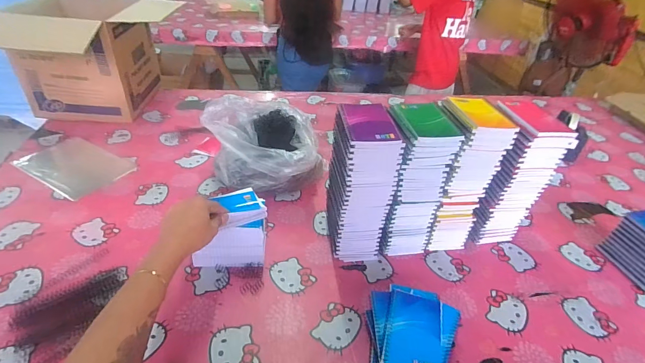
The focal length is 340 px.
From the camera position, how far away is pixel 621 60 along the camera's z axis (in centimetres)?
188.7

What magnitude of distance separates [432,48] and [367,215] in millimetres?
1719

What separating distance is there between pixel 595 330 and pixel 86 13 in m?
1.676

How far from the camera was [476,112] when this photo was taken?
0.679 m

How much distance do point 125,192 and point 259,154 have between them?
0.344 metres

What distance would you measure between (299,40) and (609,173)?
1577 millimetres

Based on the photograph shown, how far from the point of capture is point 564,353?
594 millimetres

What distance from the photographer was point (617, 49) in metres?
1.854

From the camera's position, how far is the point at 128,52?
1044 mm

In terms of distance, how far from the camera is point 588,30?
1880mm

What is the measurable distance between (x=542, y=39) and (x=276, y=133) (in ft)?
7.322

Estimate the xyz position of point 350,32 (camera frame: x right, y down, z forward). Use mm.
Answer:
(185, -997, 2309)

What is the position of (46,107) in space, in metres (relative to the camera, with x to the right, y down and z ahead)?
(-0.829, -0.223, 1.033)

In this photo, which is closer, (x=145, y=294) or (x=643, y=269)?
(x=145, y=294)

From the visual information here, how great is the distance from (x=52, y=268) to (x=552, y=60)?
2.657 meters

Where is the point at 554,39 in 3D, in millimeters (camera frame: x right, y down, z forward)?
(1444, -884, 2140)

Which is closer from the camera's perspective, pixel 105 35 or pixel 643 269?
pixel 643 269

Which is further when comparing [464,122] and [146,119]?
[146,119]

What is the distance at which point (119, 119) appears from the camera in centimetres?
106.5

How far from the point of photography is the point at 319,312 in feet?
1.993

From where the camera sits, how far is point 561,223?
2.844 feet

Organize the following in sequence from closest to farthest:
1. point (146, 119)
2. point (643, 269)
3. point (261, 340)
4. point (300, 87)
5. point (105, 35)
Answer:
point (261, 340)
point (643, 269)
point (105, 35)
point (146, 119)
point (300, 87)

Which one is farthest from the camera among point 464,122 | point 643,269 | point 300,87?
point 300,87
